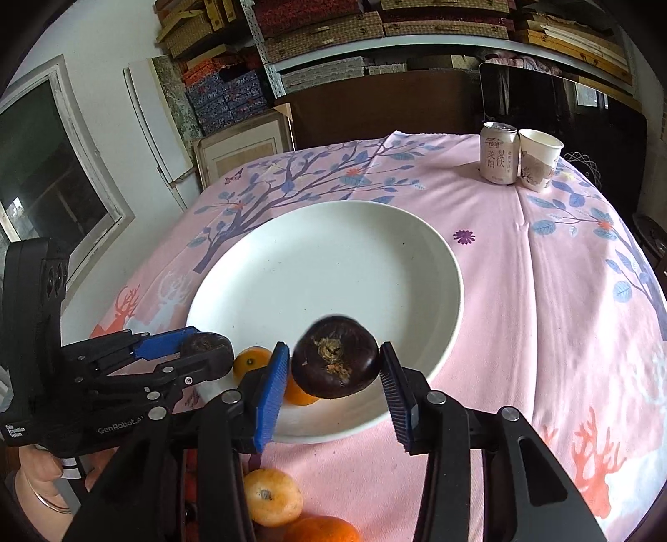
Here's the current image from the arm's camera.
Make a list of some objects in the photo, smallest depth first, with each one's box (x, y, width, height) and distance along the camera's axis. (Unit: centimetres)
1. small orange fruit: [284, 373, 35, 33]; 16.0 cm
2. small orange fruit: [233, 346, 39, 35]; 17.3 cm
3. white round plate: [187, 201, 277, 242]; 25.2 cm
4. beverage can: [480, 122, 40, 63]; 26.9 cm
5. wooden picture frame: [195, 109, 100, 81]; 107.2 cm
6. blue patterned box: [231, 97, 36, 25]; 111.1 cm

